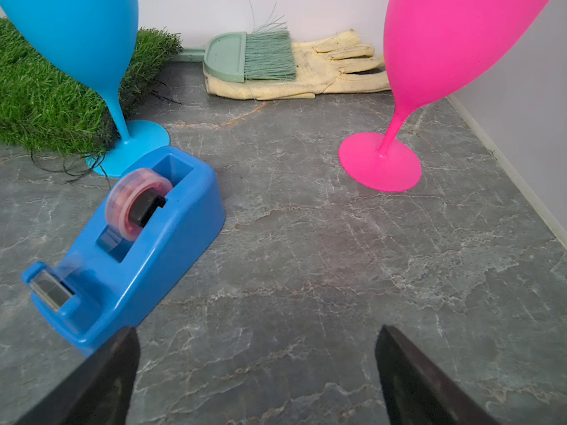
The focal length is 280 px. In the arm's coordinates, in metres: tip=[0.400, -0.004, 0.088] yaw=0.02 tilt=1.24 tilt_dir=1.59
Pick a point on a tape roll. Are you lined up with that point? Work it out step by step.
Tape roll: at (143, 179)
Where the gripper would land if lowered vertically: (255, 392)
Offset right in the picture ≈ -0.066 m
Offset up in the picture ≈ 0.085 m
Picture right, in the arm's axes = (cos(yaw), sin(yaw)) = (cos(0.02), sin(0.02)) = (1.000, 0.020)
Picture up, in the arm's axes = (-sin(yaw), cos(yaw)) = (-0.020, 1.000)
Move = offset right × picture right + offset up × picture up = -0.066 × (1.000, 0.020) + 0.085 × (-0.020, 1.000) = (-0.068, 0.084) m
Goal = tip + move = (0.400, -0.004) + (-0.068, 0.084) = (0.332, 0.080) m
Distance to move = √((-0.068)² + 0.084²) = 0.108 m
Lined up (within 0.02 m)? 0.108 ≥ 0.02, so no
